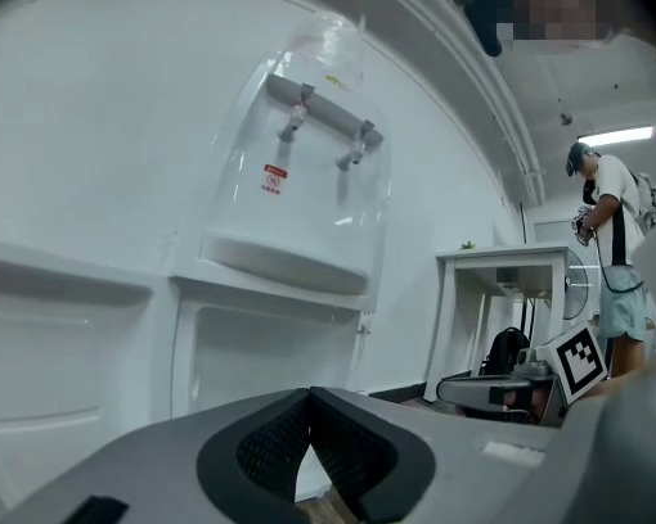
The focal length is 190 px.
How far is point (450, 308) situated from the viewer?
0.871m

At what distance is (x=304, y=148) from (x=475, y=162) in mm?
2185

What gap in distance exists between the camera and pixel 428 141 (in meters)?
1.113

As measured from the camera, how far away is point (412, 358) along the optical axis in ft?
2.653

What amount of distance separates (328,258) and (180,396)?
26.6cm

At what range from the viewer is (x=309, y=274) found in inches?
8.98

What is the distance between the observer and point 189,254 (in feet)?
0.584

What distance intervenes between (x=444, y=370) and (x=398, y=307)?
2.143 ft

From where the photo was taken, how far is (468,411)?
6.21 inches

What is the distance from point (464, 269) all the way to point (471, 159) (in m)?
1.423

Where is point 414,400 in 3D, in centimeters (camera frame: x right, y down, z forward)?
(44.4, 66.4, 77.8)

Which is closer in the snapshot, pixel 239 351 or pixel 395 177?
pixel 239 351

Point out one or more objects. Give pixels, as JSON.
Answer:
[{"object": "person", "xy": [614, 280]}, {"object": "table", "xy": [504, 267]}]

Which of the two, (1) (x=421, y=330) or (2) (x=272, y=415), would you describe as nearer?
(2) (x=272, y=415)

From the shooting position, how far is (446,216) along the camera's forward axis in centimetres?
109.0

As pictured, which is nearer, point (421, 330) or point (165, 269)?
point (165, 269)

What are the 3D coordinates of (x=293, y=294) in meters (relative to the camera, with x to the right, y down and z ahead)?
(-0.042, 0.040, 0.233)

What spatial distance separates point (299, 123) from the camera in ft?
0.827
